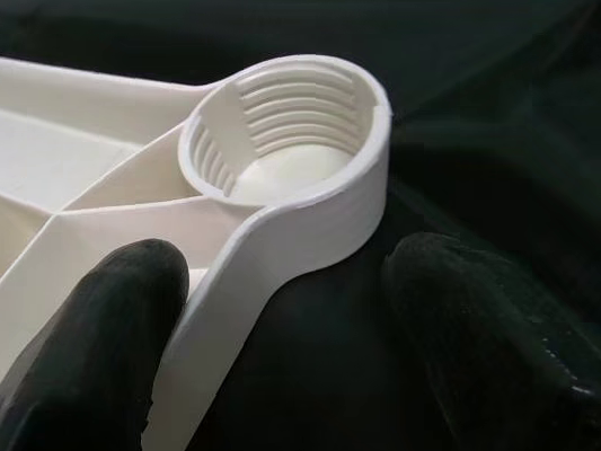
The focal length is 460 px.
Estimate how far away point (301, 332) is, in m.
0.107
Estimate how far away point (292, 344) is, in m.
0.106
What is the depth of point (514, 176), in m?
0.108
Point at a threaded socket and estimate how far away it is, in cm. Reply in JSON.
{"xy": [282, 141], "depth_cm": 14.1}
